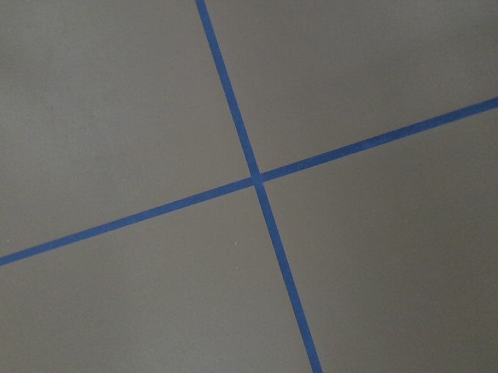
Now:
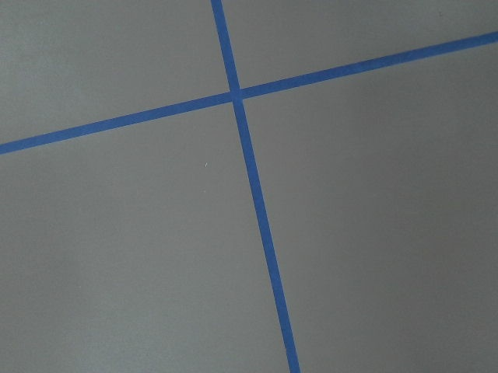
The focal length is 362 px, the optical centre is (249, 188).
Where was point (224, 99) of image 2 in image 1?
[246, 183]
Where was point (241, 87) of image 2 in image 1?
[261, 172]
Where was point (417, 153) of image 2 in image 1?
[433, 219]
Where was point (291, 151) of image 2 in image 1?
[312, 226]
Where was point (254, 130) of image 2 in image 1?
[275, 210]
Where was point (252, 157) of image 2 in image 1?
[276, 234]
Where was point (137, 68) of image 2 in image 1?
[167, 163]
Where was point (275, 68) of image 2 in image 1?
[290, 152]
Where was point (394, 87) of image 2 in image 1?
[403, 158]
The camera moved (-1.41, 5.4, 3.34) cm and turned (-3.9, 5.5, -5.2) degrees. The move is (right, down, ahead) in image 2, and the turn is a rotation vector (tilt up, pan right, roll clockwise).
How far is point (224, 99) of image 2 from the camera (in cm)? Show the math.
Same point in image 1: (246, 183)
Lens distortion: small
With the camera's turn undone = (246, 183) rotated by (3.9, -5.5, 5.2) degrees = (213, 156)
Disparity in y = 156 - 99 = 57 px
Pixels from centre = 156 - 188 = -32 px
Depth = (focal length * move down - pixels from centre * move ahead) / disparity = (362 * 5.4 - (-32) * 3.34) / 57 = (1954.8 - (-106.88)) / 57 = 2061.68 / 57 = 36.2 cm
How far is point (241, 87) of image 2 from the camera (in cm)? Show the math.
Same point in image 1: (261, 172)
Lens distortion: small
With the camera's turn undone = (261, 172) rotated by (3.9, -5.5, 5.2) degrees = (229, 147)
Disparity in y = 147 - 87 = 60 px
Pixels from centre = 147 - 188 = -41 px
Depth = (focal length * move down - pixels from centre * move ahead) / disparity = (362 * 5.4 - (-41) * 3.34) / 60 = (1954.8 - (-136.94)) / 60 = 2091.74 / 60 = 34.9 cm
